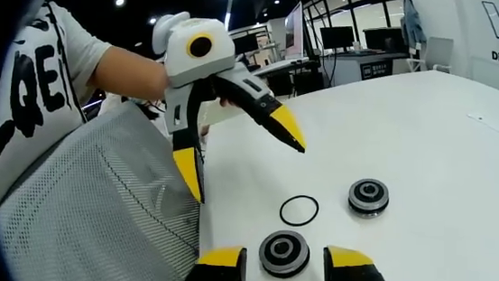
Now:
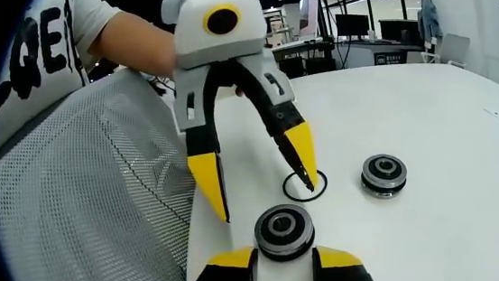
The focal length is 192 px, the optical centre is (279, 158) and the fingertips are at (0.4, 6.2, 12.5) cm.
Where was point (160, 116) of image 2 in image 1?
[157, 145]
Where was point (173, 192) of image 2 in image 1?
[171, 214]
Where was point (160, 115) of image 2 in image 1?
[157, 144]
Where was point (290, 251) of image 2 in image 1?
[290, 270]
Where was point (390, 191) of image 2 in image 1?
[375, 211]
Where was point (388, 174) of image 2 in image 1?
[372, 198]
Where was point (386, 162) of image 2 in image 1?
[370, 186]
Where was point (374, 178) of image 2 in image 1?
[359, 202]
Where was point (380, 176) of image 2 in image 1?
[364, 200]
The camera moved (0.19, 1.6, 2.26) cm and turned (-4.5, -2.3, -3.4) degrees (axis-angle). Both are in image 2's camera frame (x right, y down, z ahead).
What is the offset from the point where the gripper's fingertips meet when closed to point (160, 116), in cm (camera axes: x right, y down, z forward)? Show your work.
In image 1: (157, 145)
Lens distortion: too large to triangulate
Estimated depth ≈ 24.7 cm
Right of the camera ≈ -18.2 cm
Down from the camera ≈ -6.5 cm
Offset = (right, down, depth) - fingertips = (-18.2, -6.5, 24.7) - (0.4, 6.2, 12.5) = (-18.6, -12.7, 12.2) cm
Between the fingers? no
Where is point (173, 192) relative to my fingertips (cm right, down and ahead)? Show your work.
In image 1: (171, 214)
Lens distortion: too large to triangulate
Estimated depth ≈ 19.5 cm
Right of the camera ≈ -12.2 cm
Down from the camera ≈ 4.0 cm
Offset = (right, down, depth) - fingertips = (-12.2, 4.0, 19.5) - (0.4, 6.2, 12.5) = (-12.6, -2.2, 7.0) cm
Between the fingers? no
